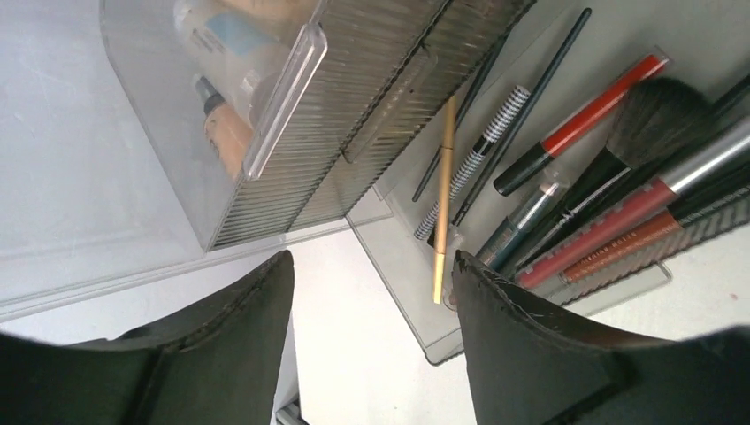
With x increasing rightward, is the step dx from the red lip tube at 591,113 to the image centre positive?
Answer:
no
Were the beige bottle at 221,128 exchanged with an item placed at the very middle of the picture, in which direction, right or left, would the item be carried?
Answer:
left
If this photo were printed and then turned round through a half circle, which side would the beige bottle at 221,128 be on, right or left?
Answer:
right
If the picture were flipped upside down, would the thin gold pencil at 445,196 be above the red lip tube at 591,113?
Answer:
yes
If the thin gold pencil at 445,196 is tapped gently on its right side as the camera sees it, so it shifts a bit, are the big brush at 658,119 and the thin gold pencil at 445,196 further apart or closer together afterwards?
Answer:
further apart
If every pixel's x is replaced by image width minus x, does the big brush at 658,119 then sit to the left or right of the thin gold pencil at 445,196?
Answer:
left
